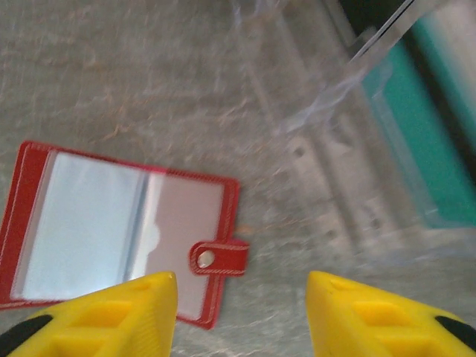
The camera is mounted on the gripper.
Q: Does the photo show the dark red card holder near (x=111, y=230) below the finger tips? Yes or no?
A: no
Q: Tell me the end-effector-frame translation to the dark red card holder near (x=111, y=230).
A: 9.4 centimetres to the left, 5.5 centimetres down, 10.2 centimetres forward
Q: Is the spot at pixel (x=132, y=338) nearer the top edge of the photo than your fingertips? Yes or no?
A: no
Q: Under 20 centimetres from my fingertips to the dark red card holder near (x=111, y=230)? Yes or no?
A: yes
